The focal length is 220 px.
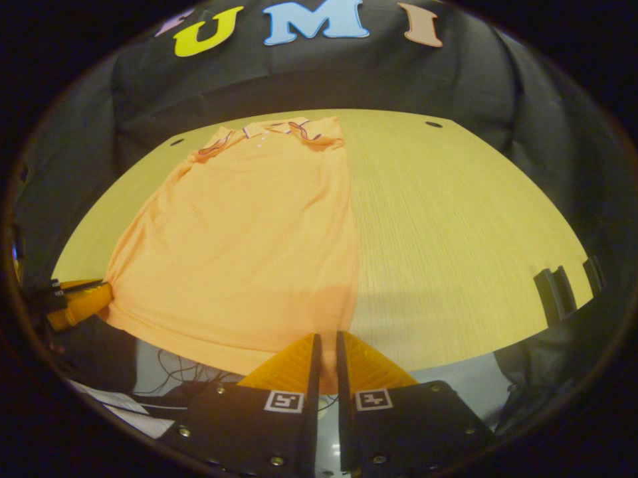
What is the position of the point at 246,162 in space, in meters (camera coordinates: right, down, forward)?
(-0.127, -0.151, 0.333)

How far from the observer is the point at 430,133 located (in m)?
0.422

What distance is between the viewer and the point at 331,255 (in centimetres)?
19.0

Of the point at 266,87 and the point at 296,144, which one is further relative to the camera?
the point at 266,87

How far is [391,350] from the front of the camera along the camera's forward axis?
0.128 meters

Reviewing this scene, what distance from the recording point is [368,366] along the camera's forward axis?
0.290 feet

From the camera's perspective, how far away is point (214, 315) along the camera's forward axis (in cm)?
15.4

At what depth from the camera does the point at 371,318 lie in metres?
0.148

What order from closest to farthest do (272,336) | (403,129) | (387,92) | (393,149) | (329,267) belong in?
(272,336), (329,267), (393,149), (403,129), (387,92)

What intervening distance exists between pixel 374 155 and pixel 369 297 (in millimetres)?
276

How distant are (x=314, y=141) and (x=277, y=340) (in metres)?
0.340

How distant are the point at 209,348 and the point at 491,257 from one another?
289 mm

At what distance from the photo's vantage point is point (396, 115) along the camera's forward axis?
0.543 metres

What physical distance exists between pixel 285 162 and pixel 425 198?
0.218 metres

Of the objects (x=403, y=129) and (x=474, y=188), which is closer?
(x=474, y=188)

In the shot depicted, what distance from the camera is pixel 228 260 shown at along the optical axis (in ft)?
0.634

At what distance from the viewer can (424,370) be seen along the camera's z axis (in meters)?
0.113

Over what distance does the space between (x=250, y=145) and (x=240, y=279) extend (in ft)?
1.133

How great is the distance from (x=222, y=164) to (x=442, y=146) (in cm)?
45.0

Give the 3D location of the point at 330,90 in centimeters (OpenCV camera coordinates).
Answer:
(3.3, -57.6, 55.7)

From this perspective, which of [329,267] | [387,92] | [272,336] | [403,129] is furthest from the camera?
[387,92]

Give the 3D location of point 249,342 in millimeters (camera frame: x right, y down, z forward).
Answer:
(-54, 90, 139)
